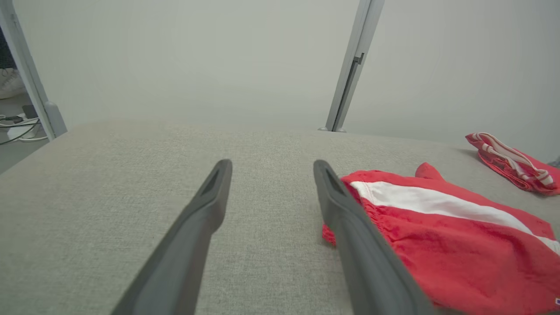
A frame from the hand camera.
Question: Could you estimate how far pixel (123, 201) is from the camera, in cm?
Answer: 24.8 centimetres.

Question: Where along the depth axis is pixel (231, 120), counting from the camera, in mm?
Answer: 769 millimetres.

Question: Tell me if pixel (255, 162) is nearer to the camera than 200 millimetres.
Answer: No.

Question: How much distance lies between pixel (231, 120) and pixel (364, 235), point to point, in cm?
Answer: 74.1 centimetres.

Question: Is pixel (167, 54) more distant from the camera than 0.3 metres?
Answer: Yes.

